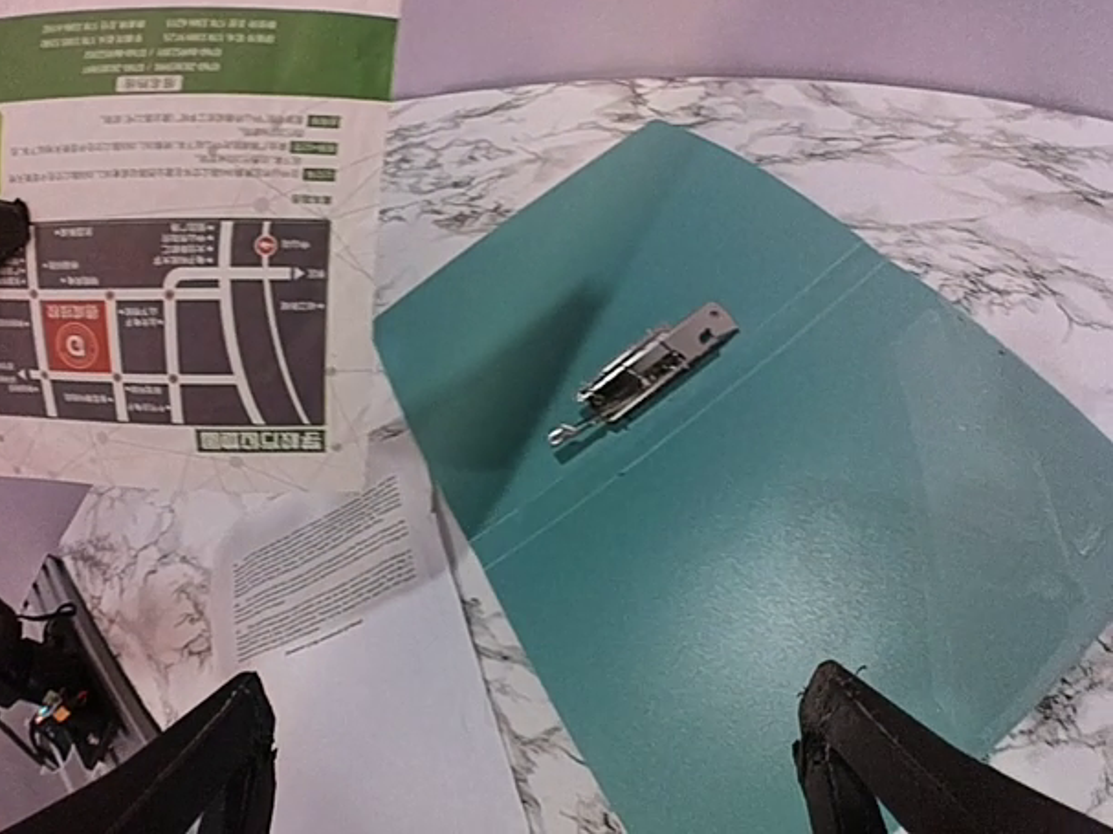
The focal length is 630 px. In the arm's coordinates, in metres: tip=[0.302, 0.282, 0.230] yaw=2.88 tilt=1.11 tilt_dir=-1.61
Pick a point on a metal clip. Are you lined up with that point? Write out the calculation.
Metal clip: pixel (666, 352)
Where the gripper would land if lowered straight down: (719, 745)
Offset right in the picture ≈ 0.004 m
Offset up in the picture ≈ 0.215 m
Picture right, in the arm's axes = (cos(yaw), sin(yaw)) = (cos(2.88), sin(2.88)) = (-0.966, 0.259)
Picture up, in the arm's axes = (-sin(yaw), cos(yaw)) = (-0.259, -0.966)
Move = offset right × picture right + offset up × picture up = 0.004 × (-0.966, 0.259) + 0.215 × (-0.259, -0.966) = (-0.060, -0.207) m
New position = tip + move = (0.302, 0.282) + (-0.060, -0.207) = (0.242, 0.075) m
Length of the move = √((-0.060)² + (-0.207)²) = 0.216 m
Lined up (within 0.02 m)? 0.216 ≥ 0.02, so no
